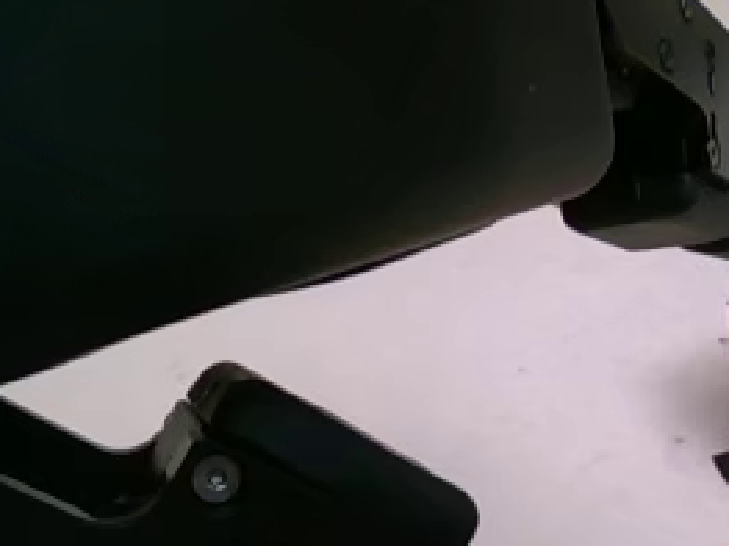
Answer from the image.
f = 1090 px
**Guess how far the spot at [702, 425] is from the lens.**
It's 322 mm away.

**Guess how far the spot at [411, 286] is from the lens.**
It's 420 mm away.

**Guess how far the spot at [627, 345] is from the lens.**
It's 360 mm away.

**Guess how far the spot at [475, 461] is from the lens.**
It's 337 mm away.

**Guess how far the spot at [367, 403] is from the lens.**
It's 372 mm away.

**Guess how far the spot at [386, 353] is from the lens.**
It's 392 mm away.

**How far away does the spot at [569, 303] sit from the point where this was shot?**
Close to 386 mm.

